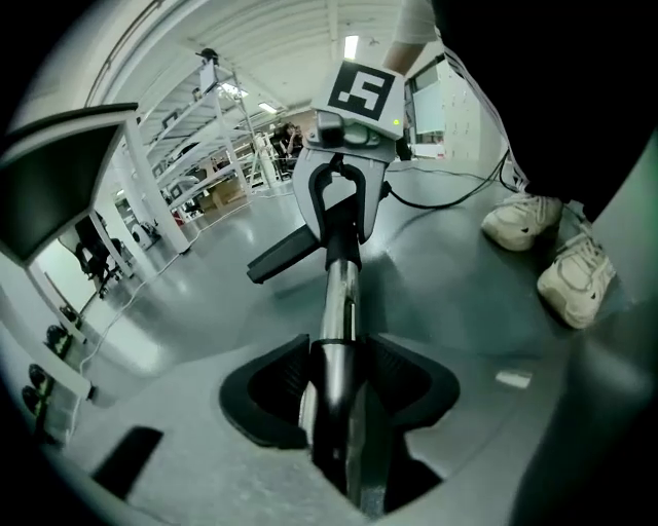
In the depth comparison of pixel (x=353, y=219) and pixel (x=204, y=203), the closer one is pixel (x=353, y=219).
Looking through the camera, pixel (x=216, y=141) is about 115.4 centimetres away.
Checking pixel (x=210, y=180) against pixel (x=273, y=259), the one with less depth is pixel (x=273, y=259).
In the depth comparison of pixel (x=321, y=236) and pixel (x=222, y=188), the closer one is pixel (x=321, y=236).
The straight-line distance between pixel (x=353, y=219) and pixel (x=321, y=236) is 5.5 centimetres.
